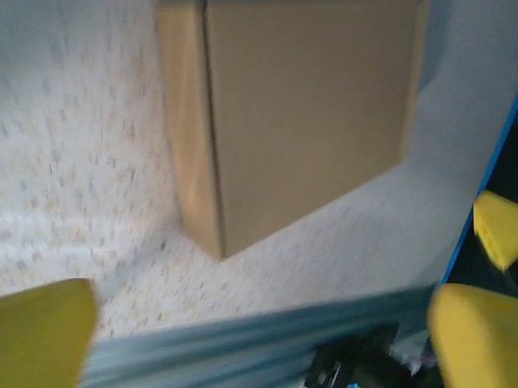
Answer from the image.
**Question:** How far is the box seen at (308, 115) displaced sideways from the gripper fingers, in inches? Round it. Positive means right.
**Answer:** 1

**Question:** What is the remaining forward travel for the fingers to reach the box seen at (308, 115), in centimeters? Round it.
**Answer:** 15

